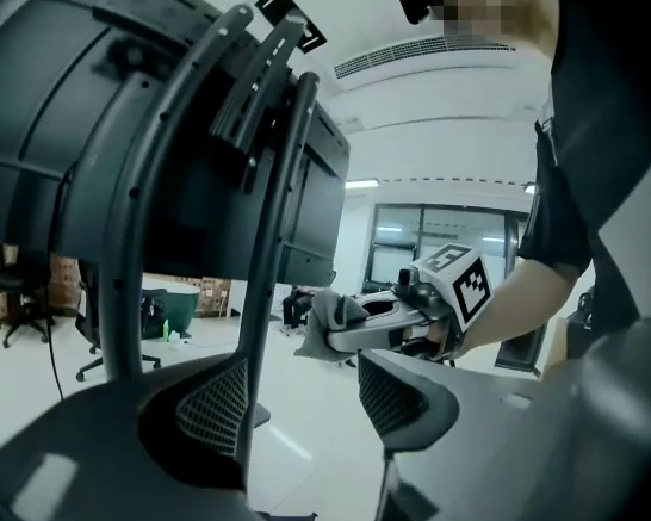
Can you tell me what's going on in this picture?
In a bright white room, a person in dark clothing holds a handheld device with black-and-white square markers on it and a grey cloth at its end, near the back of a large dark screen on a stand.
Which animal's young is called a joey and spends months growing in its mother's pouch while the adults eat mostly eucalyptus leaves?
That animal is the koala.
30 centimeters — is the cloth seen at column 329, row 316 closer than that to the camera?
Yes
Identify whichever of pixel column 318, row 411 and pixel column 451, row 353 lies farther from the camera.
pixel column 318, row 411
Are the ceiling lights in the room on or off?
They are on.
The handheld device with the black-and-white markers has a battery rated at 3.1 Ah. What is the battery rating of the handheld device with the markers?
Its battery is rated at 3.1 Ah.
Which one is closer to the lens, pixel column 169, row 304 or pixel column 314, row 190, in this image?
pixel column 314, row 190
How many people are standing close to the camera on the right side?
One person.
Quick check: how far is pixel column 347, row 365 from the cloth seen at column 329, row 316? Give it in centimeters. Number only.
225.2
